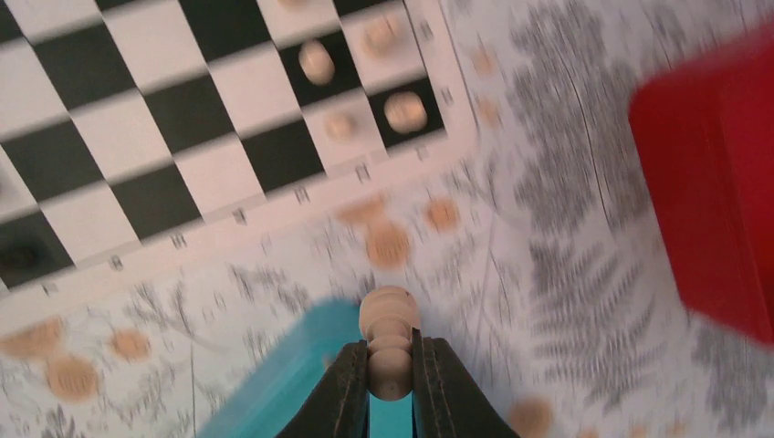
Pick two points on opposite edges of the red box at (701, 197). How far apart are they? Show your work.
Actual size ≈ 16.8 cm
Endpoints: (701, 57), (701, 312)
Size in the image = 312 − 57 = 255 px
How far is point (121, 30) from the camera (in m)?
0.196
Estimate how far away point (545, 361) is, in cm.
27.9
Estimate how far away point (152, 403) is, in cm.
24.1
